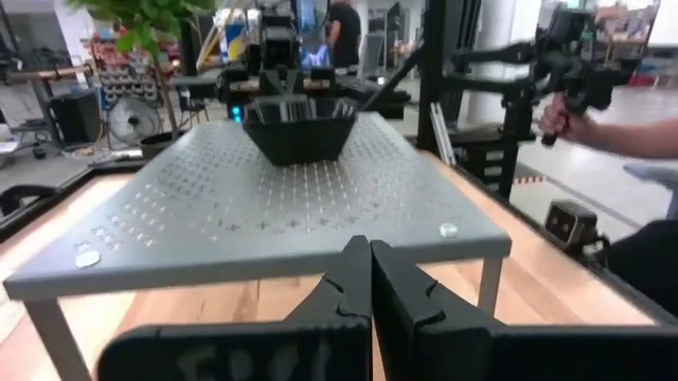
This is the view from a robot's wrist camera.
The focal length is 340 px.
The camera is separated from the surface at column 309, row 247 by 17.5 cm.
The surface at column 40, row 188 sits 58.2 cm from the camera.
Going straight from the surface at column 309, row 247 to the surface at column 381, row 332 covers 9.4 cm.
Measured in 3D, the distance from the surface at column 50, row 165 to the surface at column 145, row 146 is 356.4 cm.
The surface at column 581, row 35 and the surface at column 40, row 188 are 95.9 cm apart.
